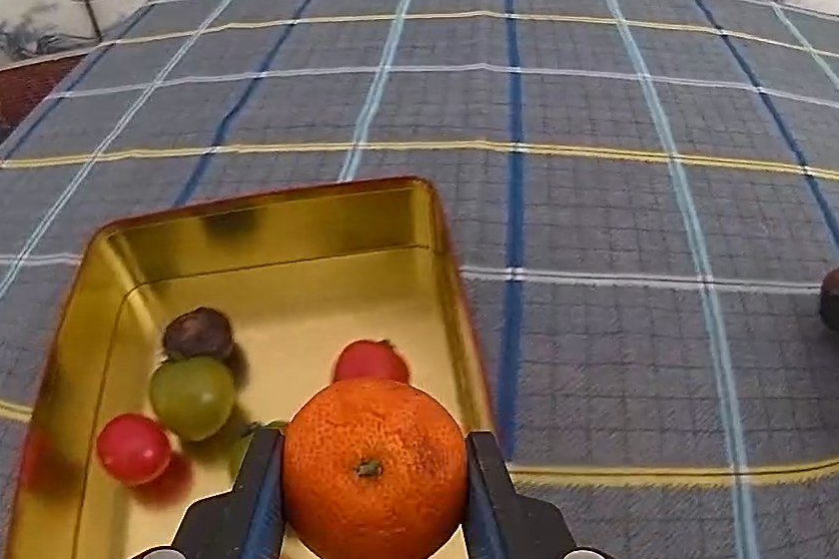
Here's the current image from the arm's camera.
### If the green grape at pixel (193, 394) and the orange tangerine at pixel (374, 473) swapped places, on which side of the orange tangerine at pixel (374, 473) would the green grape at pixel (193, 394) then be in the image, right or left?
Right

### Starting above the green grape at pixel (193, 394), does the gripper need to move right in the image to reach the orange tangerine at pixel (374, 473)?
Yes

